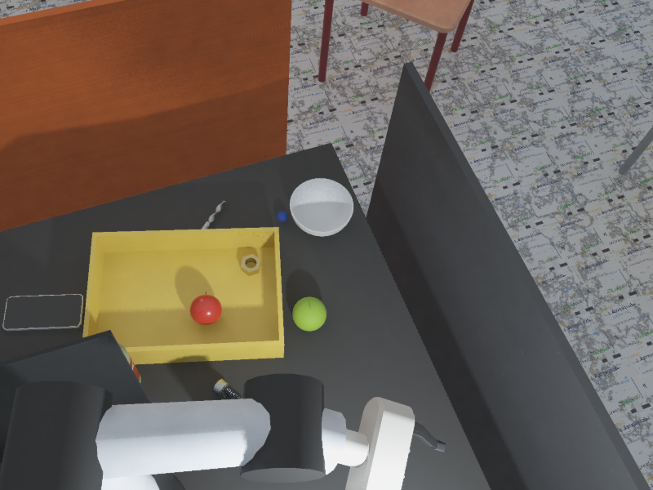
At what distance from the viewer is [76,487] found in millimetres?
713

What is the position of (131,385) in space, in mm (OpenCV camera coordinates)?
(-320, 232, 1142)

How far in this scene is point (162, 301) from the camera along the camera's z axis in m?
1.438

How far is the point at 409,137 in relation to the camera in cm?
160.9

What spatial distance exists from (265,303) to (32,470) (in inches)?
30.53

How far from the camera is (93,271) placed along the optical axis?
1.380 metres

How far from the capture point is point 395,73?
2.580 metres

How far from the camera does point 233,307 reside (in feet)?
4.735

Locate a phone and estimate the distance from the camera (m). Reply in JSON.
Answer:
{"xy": [43, 312], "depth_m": 1.403}

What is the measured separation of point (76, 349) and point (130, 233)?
0.510 m

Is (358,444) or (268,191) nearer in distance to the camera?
(358,444)

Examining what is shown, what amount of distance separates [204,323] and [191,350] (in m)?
0.077

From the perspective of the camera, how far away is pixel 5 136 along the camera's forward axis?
67.46 inches

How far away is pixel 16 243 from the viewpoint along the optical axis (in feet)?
4.850

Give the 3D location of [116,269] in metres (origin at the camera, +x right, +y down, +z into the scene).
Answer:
(-0.443, 0.052, 1.463)

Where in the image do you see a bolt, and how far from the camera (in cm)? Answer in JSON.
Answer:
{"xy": [224, 390], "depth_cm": 134.0}

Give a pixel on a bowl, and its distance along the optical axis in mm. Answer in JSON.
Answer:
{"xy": [321, 207], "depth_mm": 1571}

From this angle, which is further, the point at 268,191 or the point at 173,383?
the point at 268,191

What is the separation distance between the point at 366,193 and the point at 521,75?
819mm

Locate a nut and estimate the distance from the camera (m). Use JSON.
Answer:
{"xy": [248, 260], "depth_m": 1.484}

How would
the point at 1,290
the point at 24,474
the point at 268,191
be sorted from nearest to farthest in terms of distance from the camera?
the point at 24,474, the point at 1,290, the point at 268,191
